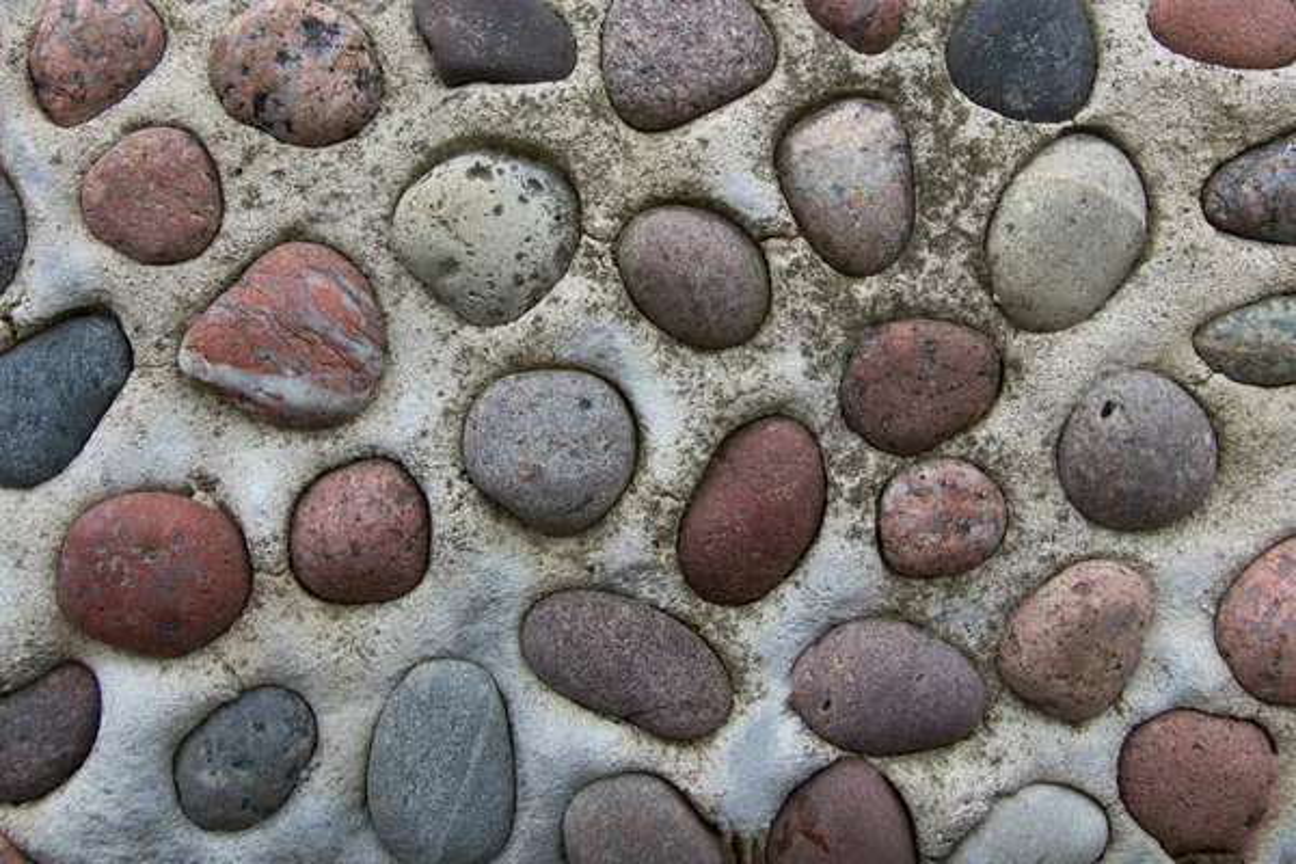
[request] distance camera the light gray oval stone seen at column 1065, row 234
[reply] 74.1 centimetres
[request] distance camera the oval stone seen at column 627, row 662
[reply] 73.6 centimetres
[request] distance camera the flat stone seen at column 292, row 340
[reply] 72.6 centimetres
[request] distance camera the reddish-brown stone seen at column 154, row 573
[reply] 72.1 centimetres
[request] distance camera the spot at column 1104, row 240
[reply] 74.3 centimetres
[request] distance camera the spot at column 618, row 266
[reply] 74.4 centimetres
